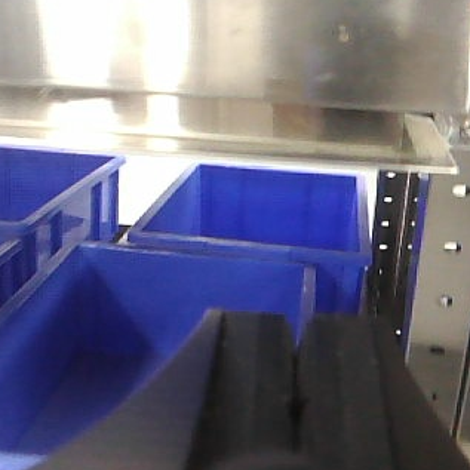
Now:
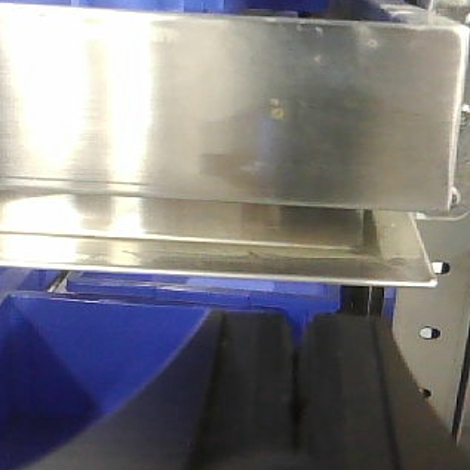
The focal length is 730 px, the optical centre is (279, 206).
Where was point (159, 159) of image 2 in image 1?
[255, 72]
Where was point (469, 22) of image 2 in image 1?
out of view
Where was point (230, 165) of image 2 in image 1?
[307, 77]
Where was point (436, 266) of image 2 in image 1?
[460, 187]
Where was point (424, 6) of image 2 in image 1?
out of view
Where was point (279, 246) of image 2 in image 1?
[338, 146]
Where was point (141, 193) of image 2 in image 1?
[241, 98]
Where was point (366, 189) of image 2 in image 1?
[407, 97]
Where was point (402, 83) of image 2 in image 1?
[435, 16]
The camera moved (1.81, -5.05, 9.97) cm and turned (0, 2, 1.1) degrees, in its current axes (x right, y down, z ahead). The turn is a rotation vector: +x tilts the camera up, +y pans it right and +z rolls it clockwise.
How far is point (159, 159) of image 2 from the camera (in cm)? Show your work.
Match in image 1: (255, 72)
Lens distortion: small
Without the rotation = (255, 72) rotated by (0, -2, -1.1) degrees = (227, 72)
Parallax in y = 72 - 159 = -87 px
Pixels from centre = 72 - 206 = -134 px
Depth = (focal length * move down - pixels from centre * move ahead) / parallax = (730 * (-5.05) - (-134) * 9.97) / (-87) = (-3686.5 - (-1335.98)) / (-87) = -2350.52 / (-87) = 27.0 cm
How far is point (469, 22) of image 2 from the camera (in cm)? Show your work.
Match in image 1: out of view, so can't triangulate
Estimated depth ~ 37.8 cm
